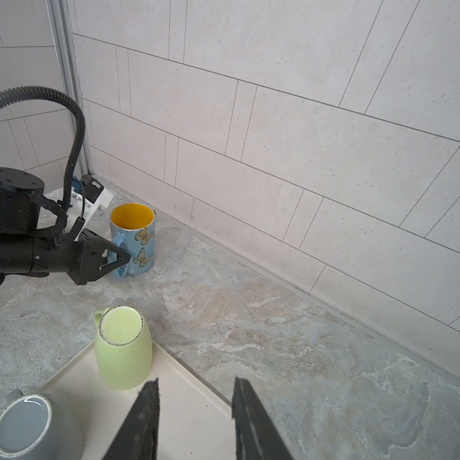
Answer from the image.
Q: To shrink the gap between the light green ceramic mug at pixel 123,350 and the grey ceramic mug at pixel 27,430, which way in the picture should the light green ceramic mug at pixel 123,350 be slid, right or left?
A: Left
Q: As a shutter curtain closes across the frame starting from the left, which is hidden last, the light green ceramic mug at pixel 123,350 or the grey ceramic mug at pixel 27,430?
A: The light green ceramic mug
